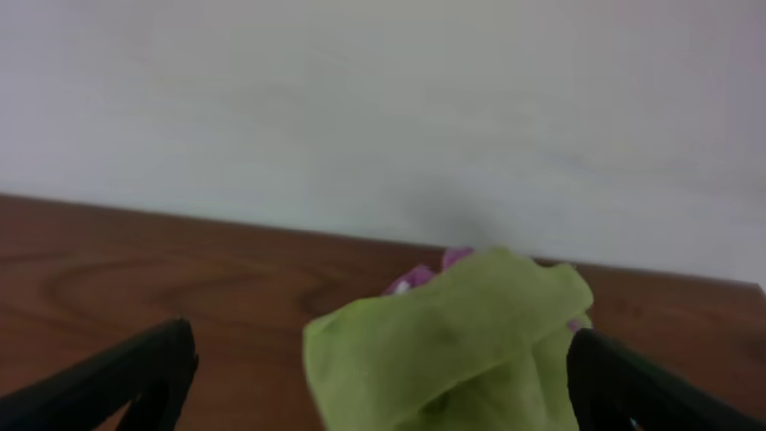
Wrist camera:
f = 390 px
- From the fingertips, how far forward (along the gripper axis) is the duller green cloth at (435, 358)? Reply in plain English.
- The fingertips would draw level with the duller green cloth at (435, 358) after a forward move of 134 mm.
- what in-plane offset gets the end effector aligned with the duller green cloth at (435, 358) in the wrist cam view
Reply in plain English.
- In the wrist camera view, aligning the jaws with the duller green cloth at (435, 358) takes a move of 38 mm to the right and 134 mm down.
